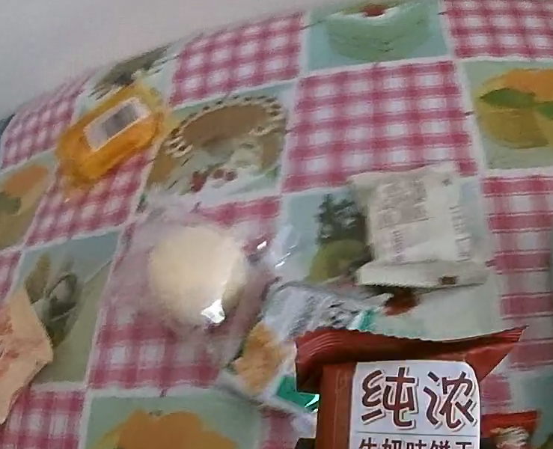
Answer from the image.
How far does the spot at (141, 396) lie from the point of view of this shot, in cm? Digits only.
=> 24.6
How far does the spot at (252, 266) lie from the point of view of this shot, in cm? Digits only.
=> 25.2
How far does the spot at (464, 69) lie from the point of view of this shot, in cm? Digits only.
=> 32.1
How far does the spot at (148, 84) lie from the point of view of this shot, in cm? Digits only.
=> 42.5
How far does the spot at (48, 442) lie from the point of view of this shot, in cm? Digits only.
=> 25.0
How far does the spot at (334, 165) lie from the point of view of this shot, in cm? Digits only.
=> 30.0
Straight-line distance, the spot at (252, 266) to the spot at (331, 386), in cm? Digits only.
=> 15.3
